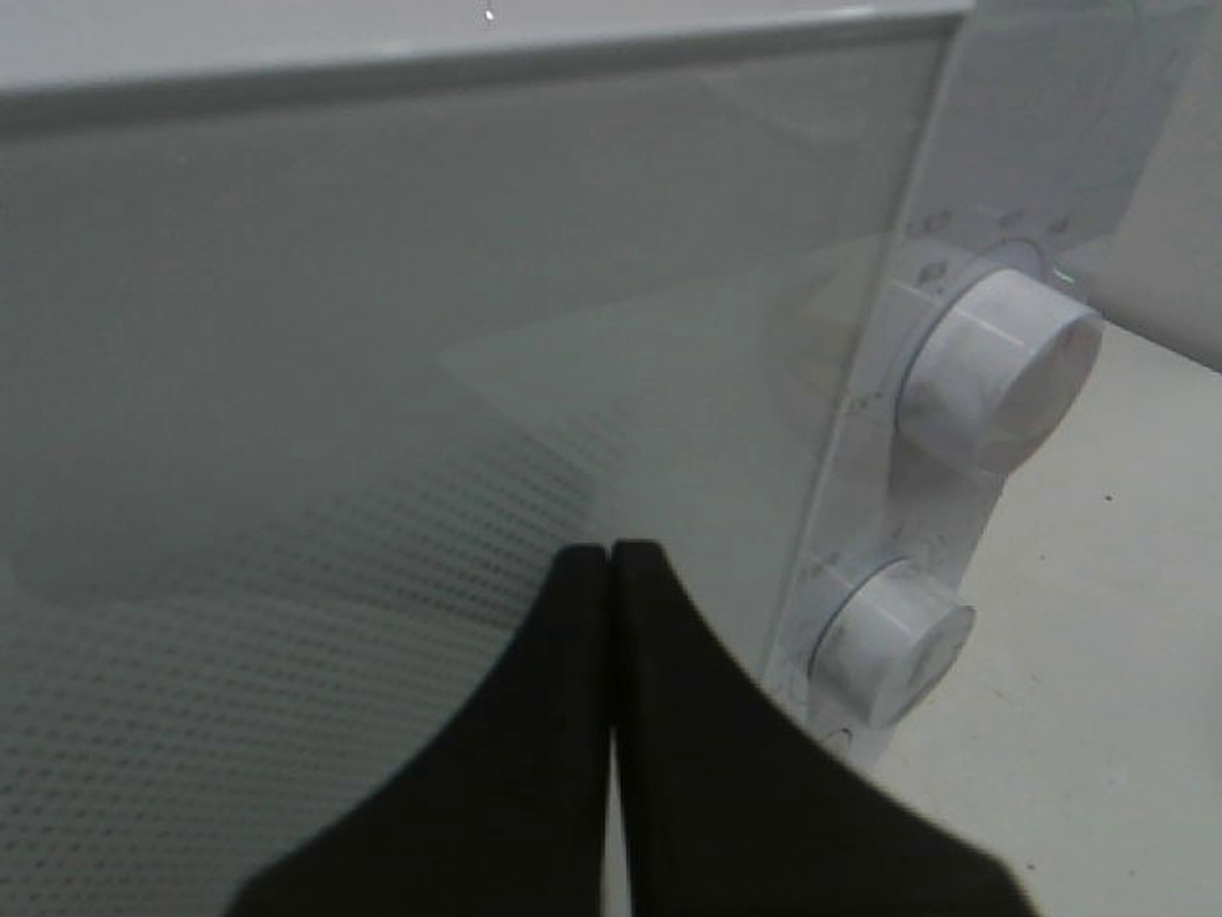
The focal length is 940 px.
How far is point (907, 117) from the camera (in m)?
0.124
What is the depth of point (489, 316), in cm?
9.6
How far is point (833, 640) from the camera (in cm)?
20.1
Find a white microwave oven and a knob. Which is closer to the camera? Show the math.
White microwave oven: at (396, 300), depth: about 8.8 cm
Knob: at (1003, 363), depth: about 15.7 cm
Comparison: 8.8 < 15.7
Answer: white microwave oven
